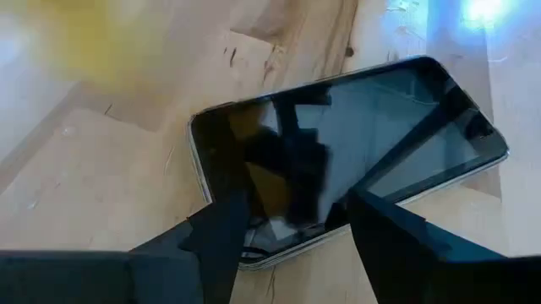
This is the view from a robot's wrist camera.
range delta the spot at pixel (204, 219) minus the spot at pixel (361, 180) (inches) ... -1.7
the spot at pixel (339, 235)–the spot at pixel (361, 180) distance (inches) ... 1.0
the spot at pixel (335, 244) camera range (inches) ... 4.1
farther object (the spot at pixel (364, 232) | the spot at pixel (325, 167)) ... spot at pixel (325, 167)
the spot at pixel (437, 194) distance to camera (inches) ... 4.6
